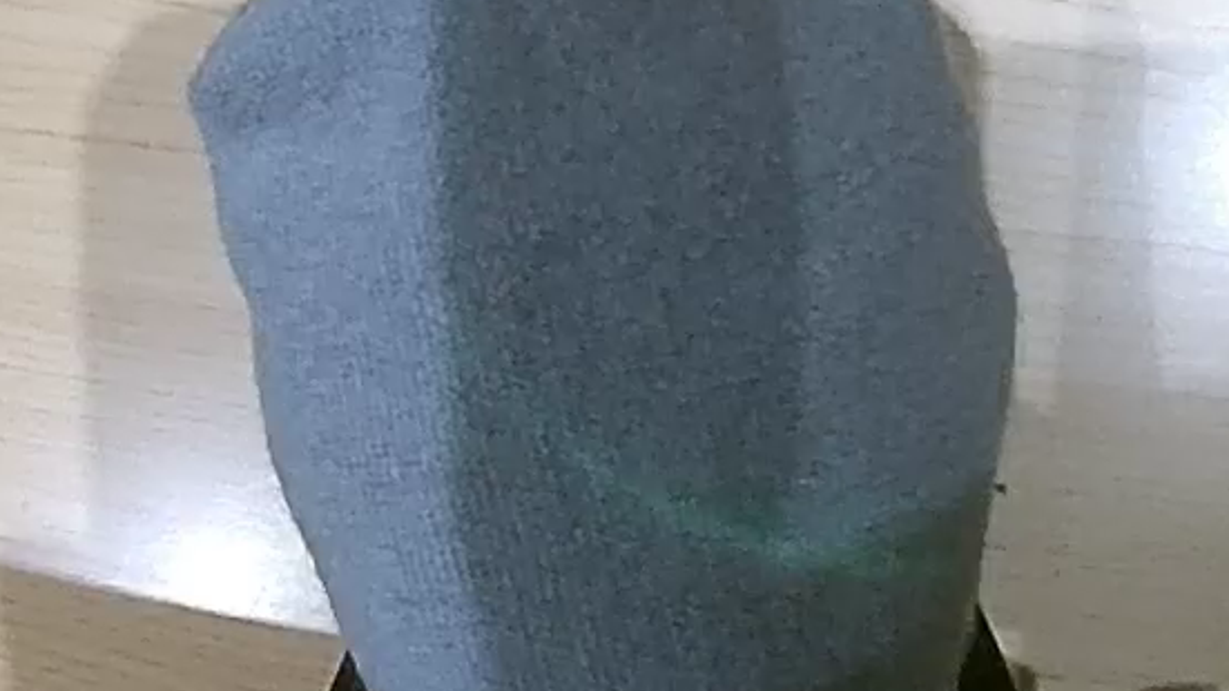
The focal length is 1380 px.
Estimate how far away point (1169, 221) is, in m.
0.138
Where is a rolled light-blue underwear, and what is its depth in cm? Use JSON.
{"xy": [612, 371], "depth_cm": 7.7}
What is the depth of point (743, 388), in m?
0.079
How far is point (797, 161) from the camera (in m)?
0.079
